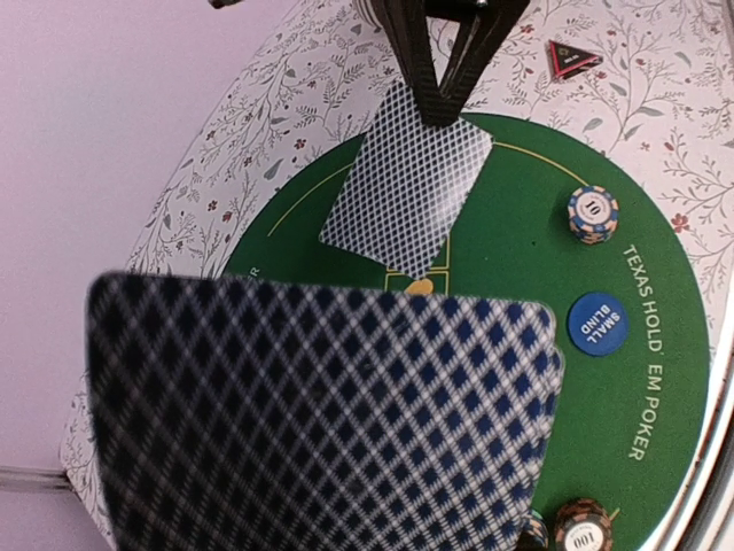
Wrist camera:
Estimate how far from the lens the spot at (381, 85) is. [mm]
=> Roughly 435 mm.
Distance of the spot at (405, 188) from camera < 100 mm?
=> no
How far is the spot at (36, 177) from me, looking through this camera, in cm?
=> The depth is 37.6 cm.
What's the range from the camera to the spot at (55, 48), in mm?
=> Around 335 mm.
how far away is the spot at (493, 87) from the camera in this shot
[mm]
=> Estimated at 370 mm.
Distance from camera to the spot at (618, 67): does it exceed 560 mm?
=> no
